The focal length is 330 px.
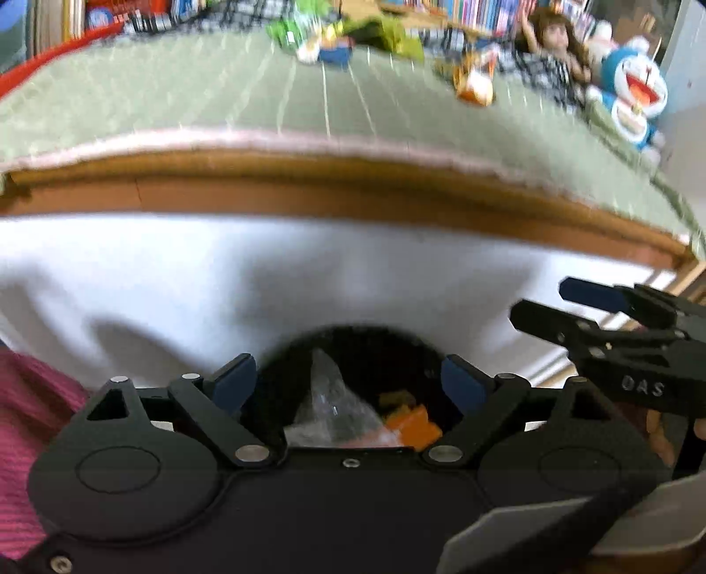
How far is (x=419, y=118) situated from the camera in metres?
0.228

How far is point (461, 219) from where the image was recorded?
0.822ft

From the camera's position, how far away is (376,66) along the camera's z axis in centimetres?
32.7

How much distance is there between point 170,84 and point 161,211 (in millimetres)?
112

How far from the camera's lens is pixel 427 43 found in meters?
0.583

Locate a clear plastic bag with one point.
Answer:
[328,410]

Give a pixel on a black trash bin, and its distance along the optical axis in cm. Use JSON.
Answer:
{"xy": [353, 349], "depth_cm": 41.3}

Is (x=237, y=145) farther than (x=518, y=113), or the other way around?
(x=518, y=113)

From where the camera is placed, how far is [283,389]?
1.165 ft

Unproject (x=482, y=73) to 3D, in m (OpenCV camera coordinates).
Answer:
(0.155, -0.239, 0.310)

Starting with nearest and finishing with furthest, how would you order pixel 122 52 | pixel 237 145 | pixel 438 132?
1. pixel 237 145
2. pixel 438 132
3. pixel 122 52

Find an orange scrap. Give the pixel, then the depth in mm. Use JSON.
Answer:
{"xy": [414, 426], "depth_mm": 387}

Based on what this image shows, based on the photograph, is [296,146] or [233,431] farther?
[296,146]

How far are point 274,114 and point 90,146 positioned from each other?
0.127 m

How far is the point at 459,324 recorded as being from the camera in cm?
42.6

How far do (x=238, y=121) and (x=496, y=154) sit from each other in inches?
7.01

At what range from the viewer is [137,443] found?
0.176ft

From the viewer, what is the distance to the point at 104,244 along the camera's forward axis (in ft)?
0.859

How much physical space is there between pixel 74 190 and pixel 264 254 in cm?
18.7

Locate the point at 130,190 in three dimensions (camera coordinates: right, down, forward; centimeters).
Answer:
(-16.5, -6.5, 20.1)
